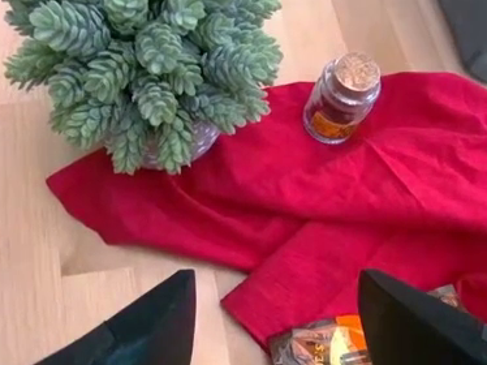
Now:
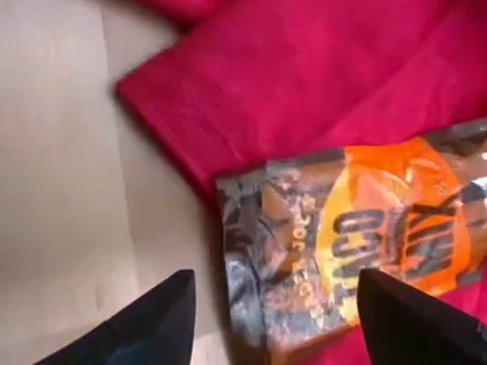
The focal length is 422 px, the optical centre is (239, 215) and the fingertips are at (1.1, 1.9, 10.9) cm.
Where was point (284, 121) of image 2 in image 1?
[298, 307]
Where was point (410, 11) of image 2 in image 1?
[357, 247]
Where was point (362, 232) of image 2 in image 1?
out of view
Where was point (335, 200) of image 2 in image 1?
[336, 346]
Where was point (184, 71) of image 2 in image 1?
[246, 292]
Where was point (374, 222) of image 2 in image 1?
[366, 358]
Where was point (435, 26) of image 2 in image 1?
[376, 251]
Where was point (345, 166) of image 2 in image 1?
[337, 326]
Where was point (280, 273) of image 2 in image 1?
out of view
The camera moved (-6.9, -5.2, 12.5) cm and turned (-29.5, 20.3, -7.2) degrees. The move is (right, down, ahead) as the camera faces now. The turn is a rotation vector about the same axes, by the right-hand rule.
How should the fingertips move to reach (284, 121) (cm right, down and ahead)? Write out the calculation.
Same point in image 1: (298, 307)
Lens distortion: small
With the camera's turn undone = (298, 307) rotated by (29.5, -20.3, 7.2) degrees = (145, 79)
Disparity in x = 145 − 284 = -139 px
Pixels from centre = 145 − 239 = -94 px
Depth = (focal length × move right − pixels from centre × move ahead) / disparity = (422 × (-6.9) − (-94) × 12.5) / (-139) = (-2911.8 − (-1175)) / (-139) = -1736.8 / (-139) = 12.5 cm
Right of the camera = (x − centre x) × depth / focal length = (284 − 239) × 12.5 / 422 = 1.3 cm
Down from the camera = (y − centre y) × depth / focal length = (121 − 215) × 12.5 / 422 = -2.8 cm
From the fingertips = (right, down, depth) − fingertips = (1.3, -2.8, 12.5) − (1.1, 1.9, 10.9) = (0.2, -4.7, 1.6) cm
Between the fingers? no
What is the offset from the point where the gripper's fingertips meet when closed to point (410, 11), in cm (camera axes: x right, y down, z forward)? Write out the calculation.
Same point in image 1: (357, 247)
Lens distortion: small
With the camera's turn undone = (357, 247) rotated by (29.5, -20.3, 7.2) degrees = (215, 24)
Disparity in x = 215 − 410 = -195 px
Pixels from centre = 215 − 239 = -24 px
Depth = (focal length × move right − pixels from centre × move ahead) / disparity = (422 × (-6.9) − (-24) × 12.5) / (-195) = (-2911.8 − (-300)) / (-195) = -2611.8 / (-195) = 13.4 cm
Right of the camera = (x − centre x) × depth / focal length = (410 − 239) × 13.4 / 422 = 5.4 cm
Down from the camera = (y − centre y) × depth / focal length = (11 − 215) × 13.4 / 422 = -6.5 cm
From the fingertips = (right, down, depth) − fingertips = (5.4, -6.5, 13.4) − (1.1, 1.9, 10.9) = (4.3, -8.4, 2.5) cm
Between the fingers? no
